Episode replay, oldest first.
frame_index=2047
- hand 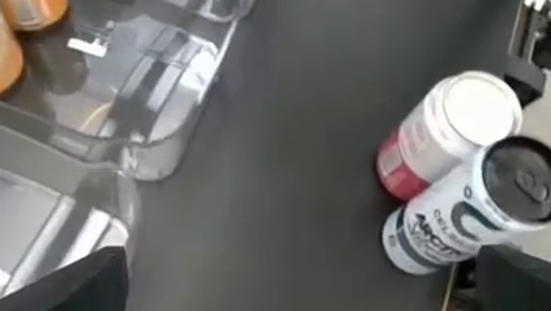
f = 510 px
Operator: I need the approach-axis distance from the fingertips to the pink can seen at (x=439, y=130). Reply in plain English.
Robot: It's 9.3 inches.
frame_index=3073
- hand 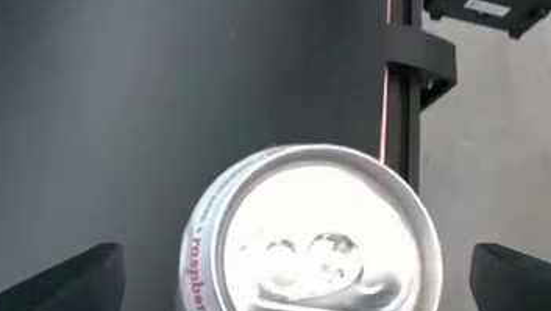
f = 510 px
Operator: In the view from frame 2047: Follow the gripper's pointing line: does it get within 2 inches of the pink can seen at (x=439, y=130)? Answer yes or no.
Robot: No
